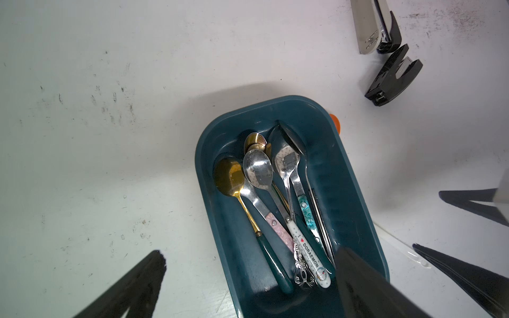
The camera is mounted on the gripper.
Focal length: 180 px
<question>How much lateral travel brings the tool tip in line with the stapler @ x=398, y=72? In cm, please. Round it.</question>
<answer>right by 24 cm</answer>
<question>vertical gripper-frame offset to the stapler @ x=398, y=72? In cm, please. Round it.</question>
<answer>up by 7 cm</answer>
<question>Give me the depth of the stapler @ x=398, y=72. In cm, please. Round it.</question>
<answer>29 cm</answer>
